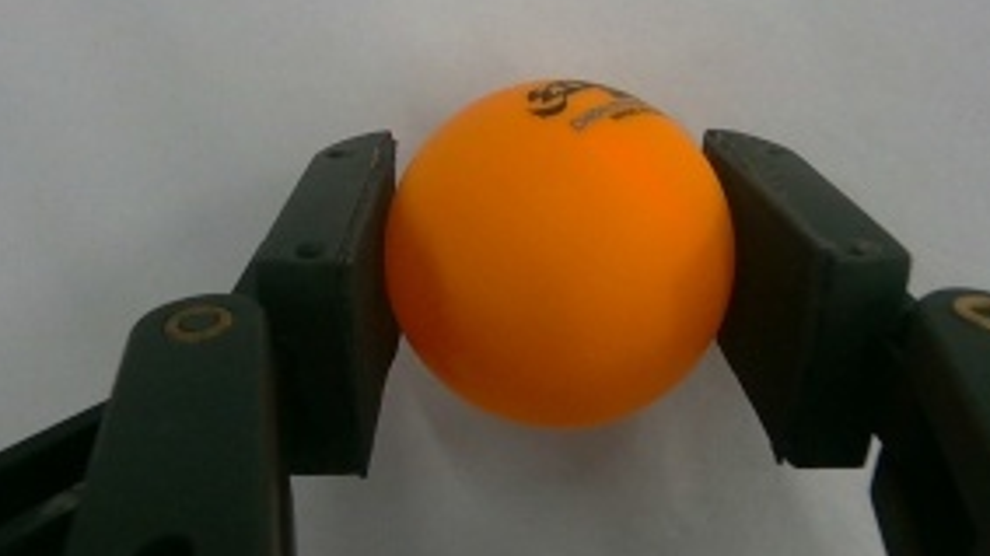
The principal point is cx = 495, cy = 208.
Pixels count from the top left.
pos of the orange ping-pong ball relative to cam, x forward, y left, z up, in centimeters (8.0, -0.7, -0.5)
